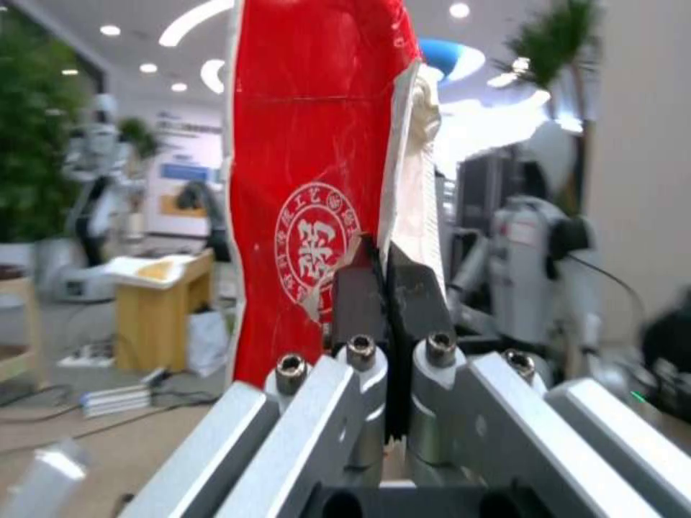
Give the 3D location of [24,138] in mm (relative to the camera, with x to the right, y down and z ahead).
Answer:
(-1856, -517, 2014)

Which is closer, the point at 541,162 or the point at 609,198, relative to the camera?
the point at 541,162

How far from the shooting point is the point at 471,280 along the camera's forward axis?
1.491 m

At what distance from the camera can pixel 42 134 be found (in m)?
2.107

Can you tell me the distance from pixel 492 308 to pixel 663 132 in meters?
0.972

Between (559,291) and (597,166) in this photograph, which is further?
(597,166)

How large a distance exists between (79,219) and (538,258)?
2636 mm

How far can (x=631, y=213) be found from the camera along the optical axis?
1.659m

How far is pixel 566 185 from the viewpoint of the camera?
1229 millimetres

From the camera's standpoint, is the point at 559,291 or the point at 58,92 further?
the point at 58,92

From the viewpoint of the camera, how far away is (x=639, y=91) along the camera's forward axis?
5.321ft

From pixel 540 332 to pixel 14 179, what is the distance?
8.888ft

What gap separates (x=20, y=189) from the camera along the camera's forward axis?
1994 mm

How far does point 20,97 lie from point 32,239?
0.614 meters

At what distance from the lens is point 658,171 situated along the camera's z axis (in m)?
1.541

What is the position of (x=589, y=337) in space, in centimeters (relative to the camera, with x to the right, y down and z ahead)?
(69.8, 17.2, 100.1)

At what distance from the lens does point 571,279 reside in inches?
42.16

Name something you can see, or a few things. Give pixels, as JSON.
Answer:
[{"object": "red snack packet", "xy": [302, 188]}]
